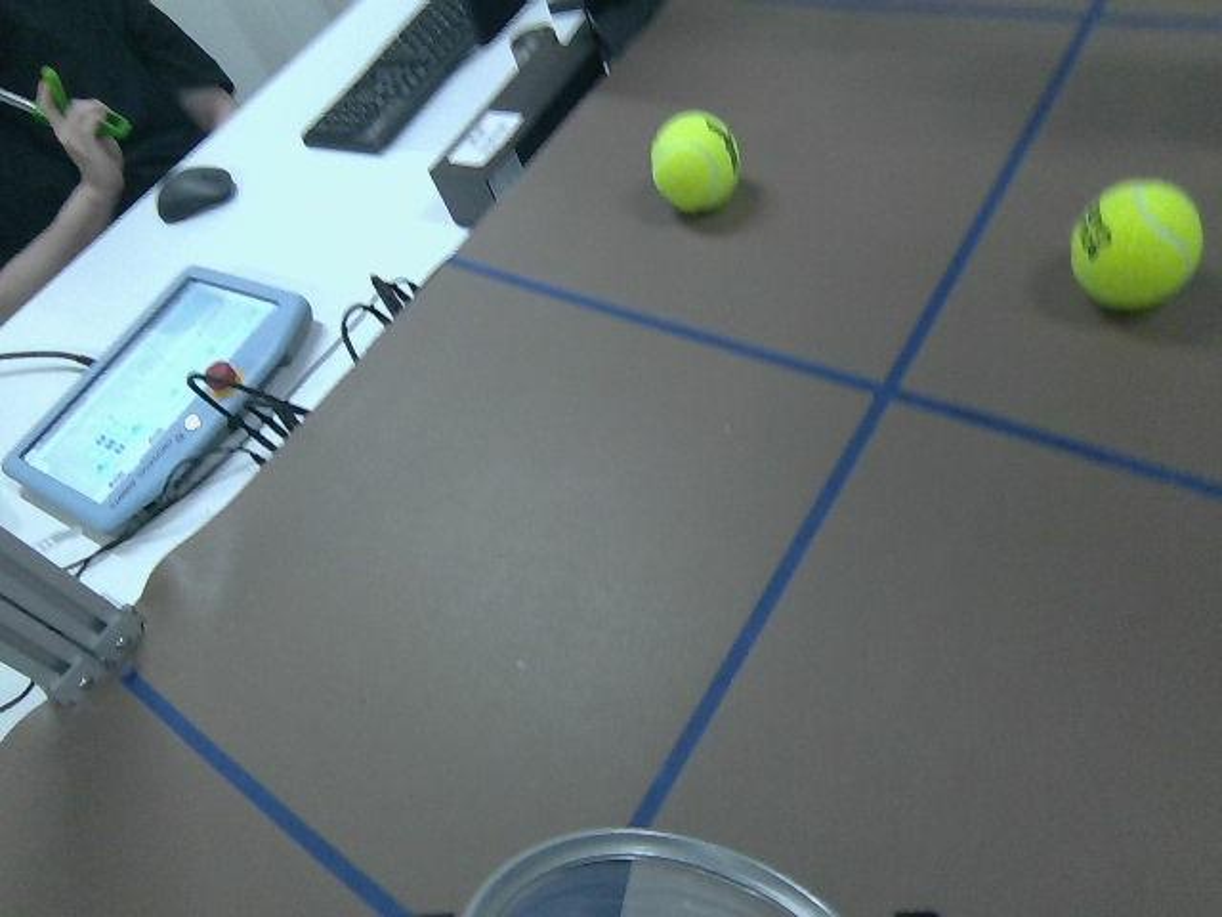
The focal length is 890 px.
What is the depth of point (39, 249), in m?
1.268
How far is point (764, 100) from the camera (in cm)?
78.1
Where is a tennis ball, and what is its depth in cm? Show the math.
Position in the image: (1135, 249)
Endpoints: (1137, 180), (1137, 310)
Apparent span = 310 - 180 = 130 px
Real span ~ 7.5 cm
Distance = focal length * real span / apparent span = 890 * 7.5 / 130 = 51.3 cm
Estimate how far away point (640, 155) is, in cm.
78.4
